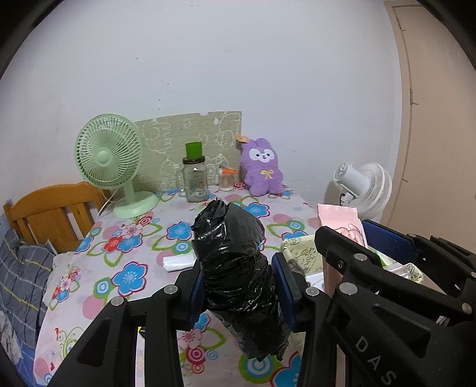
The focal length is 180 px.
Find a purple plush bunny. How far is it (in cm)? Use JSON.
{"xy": [258, 159], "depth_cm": 61.0}
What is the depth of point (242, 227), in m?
0.086
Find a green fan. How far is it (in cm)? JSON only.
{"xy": [108, 148], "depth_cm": 35.8}
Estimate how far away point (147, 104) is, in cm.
51.8
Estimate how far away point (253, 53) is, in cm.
50.7
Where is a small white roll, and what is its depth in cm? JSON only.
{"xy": [182, 261], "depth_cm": 32.8}
